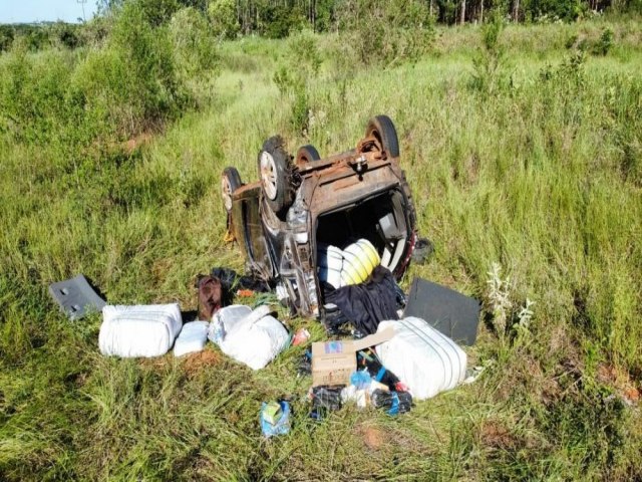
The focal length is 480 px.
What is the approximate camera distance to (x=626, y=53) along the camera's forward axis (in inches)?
453

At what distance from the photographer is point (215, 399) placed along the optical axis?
2.97 m

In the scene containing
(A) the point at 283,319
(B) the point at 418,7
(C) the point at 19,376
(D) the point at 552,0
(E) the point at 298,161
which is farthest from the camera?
(D) the point at 552,0

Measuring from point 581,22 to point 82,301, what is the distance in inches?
741

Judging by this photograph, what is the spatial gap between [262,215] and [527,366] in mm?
2251

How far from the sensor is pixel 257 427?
279 centimetres

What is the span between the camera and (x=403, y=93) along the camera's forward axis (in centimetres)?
743

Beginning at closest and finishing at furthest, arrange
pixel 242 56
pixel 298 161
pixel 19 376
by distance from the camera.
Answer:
pixel 19 376, pixel 298 161, pixel 242 56

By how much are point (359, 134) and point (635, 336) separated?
4520mm

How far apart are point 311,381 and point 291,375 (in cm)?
16

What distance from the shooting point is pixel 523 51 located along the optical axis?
1302cm

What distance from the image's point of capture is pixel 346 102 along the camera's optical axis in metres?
7.43

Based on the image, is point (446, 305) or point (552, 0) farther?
point (552, 0)

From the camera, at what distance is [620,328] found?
116 inches

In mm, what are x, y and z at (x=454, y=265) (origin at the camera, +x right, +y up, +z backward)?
(1221, -224, -4344)

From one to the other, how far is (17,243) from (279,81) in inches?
202

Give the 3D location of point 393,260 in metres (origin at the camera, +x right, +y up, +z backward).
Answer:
(0.64, -0.17, -4.19)

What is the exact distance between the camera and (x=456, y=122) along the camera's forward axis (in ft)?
20.8

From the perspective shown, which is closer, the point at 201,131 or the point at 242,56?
the point at 201,131

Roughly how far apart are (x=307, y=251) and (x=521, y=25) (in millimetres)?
18577

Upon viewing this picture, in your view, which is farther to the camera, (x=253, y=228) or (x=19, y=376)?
(x=253, y=228)

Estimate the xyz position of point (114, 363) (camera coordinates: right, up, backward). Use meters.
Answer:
(-1.41, -0.83, -3.26)

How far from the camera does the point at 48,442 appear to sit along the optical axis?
2.62m
